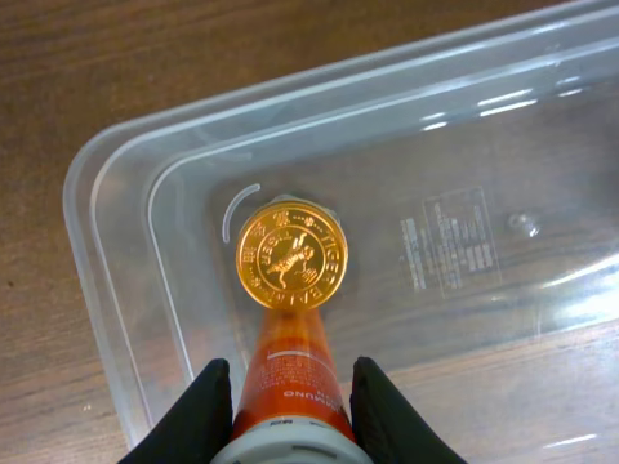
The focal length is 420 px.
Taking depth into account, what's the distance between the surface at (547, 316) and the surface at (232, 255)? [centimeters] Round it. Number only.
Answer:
16
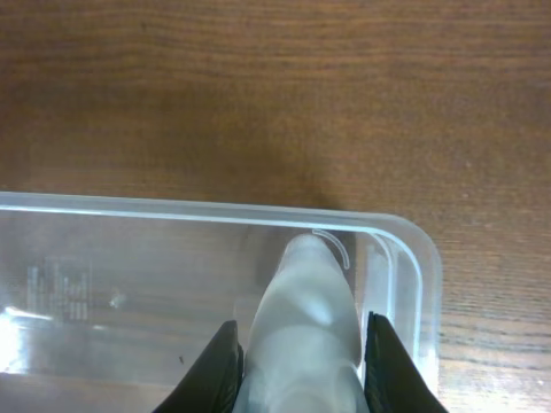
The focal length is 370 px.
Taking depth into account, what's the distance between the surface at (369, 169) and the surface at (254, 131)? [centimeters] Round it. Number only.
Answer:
7
